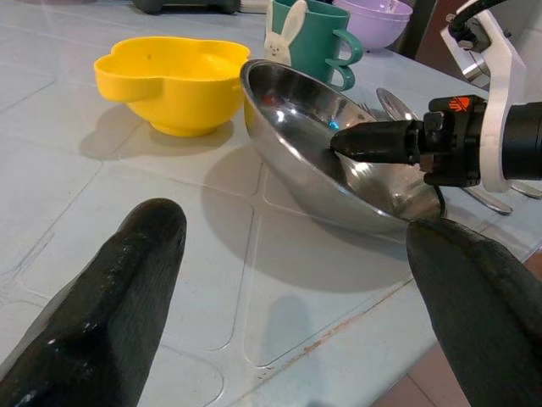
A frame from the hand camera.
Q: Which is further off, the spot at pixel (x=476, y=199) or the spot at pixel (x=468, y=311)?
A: spot at pixel (x=476, y=199)
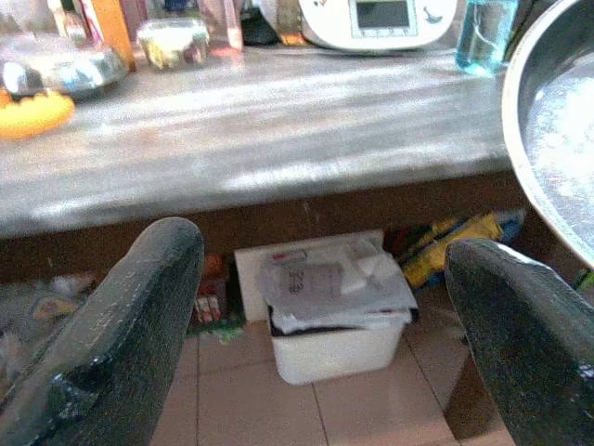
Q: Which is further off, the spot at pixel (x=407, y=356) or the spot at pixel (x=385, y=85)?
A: spot at pixel (x=407, y=356)
